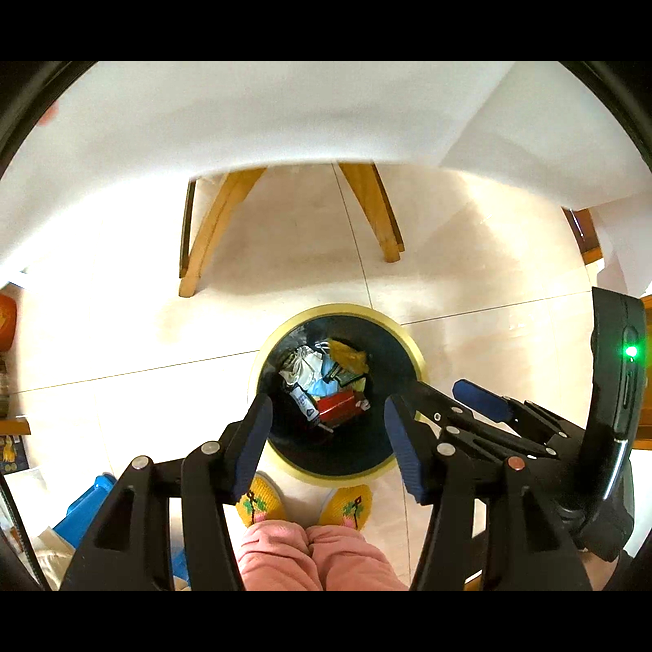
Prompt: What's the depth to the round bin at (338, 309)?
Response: 31.7 cm

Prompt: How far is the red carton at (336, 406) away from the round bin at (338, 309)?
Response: 23.3 cm

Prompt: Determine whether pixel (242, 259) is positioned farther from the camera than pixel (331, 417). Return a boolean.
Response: true

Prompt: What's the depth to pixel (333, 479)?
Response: 28.4 cm

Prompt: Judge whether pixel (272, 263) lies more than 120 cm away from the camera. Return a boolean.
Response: false

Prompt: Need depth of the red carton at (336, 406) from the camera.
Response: 47.6 cm

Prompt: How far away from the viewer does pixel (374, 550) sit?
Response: 34.7 cm

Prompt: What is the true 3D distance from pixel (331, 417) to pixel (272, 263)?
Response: 36.3 cm

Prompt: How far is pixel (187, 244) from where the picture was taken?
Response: 37.1 cm

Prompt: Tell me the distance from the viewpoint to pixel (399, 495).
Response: 52.4 cm

